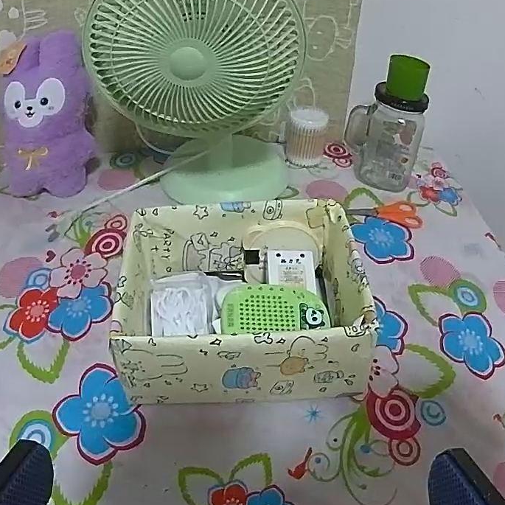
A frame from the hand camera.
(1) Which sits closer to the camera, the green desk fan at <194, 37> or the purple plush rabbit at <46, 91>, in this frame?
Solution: The green desk fan sits closer.
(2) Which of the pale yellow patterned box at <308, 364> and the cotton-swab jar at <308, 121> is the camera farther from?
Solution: the cotton-swab jar
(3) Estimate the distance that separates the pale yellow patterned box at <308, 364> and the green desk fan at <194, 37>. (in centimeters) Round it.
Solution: Straight line: 30 cm.
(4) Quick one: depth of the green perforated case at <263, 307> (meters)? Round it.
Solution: I'd say 0.38 m.
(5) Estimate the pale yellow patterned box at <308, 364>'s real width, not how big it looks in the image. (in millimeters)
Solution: Best guess: 197 mm.
